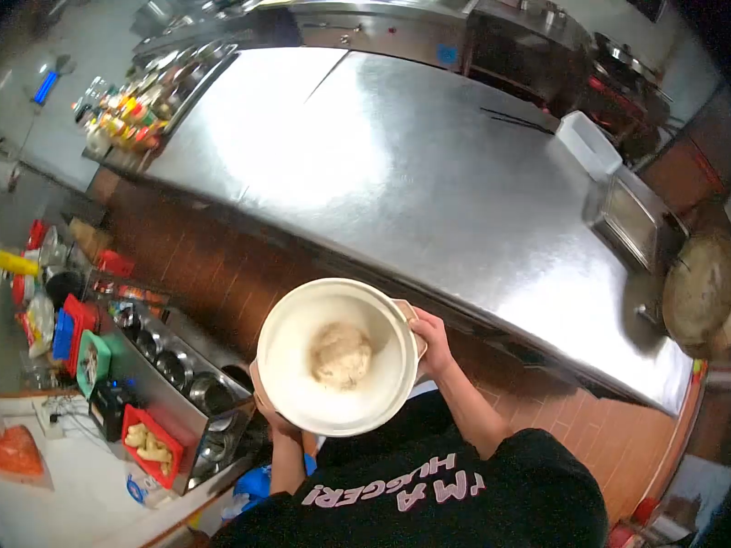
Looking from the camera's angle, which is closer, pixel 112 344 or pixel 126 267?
pixel 112 344

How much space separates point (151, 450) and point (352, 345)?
0.764 m

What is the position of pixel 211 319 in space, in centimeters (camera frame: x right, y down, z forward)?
(-86.1, 24.9, 138.8)

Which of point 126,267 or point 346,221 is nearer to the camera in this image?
point 346,221

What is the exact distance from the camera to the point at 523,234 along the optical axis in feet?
2.081

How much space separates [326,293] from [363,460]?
0.420 m

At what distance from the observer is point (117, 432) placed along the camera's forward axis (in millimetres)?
542

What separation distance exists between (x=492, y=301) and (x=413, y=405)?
0.335 m

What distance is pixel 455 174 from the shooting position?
0.670m

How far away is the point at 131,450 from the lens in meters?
0.527

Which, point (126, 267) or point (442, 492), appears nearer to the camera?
point (442, 492)

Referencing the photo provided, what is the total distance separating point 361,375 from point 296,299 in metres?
0.187

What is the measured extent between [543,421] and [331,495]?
151.9 cm

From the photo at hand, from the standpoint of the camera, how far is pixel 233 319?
1405 millimetres

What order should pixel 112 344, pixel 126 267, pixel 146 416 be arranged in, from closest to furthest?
pixel 146 416 → pixel 112 344 → pixel 126 267

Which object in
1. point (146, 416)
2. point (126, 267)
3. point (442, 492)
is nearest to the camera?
point (442, 492)

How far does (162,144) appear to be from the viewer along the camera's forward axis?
33.81 inches

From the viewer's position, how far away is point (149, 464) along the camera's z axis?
0.525 m

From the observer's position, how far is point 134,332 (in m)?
0.984

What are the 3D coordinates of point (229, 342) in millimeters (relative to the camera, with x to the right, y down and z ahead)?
(-734, 366, 1363)

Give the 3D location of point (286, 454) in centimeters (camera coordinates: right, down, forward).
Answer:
(-14.2, 33.4, 42.6)

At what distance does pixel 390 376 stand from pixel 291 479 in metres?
0.272

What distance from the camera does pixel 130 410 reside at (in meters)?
0.581
